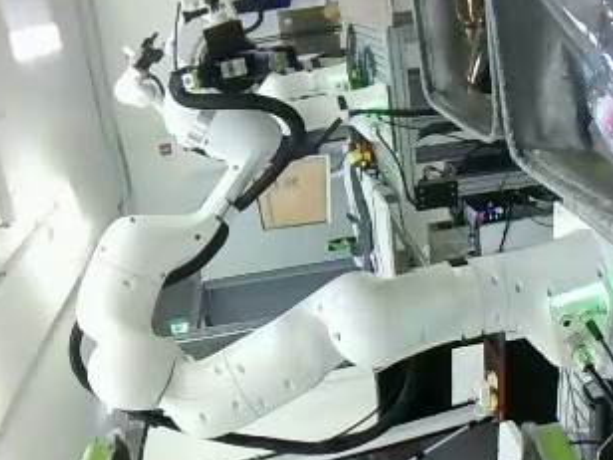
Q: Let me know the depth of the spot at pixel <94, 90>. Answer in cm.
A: Somewhere near 507.2 cm.
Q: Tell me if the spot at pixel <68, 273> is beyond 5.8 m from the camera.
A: no
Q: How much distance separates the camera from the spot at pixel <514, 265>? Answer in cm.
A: It's 94.4 cm away.
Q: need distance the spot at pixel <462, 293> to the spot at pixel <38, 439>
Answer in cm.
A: Close to 270.1 cm.
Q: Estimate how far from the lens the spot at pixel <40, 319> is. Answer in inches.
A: It's about 134.4 in away.
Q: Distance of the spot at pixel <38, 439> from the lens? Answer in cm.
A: Estimated at 304.8 cm.
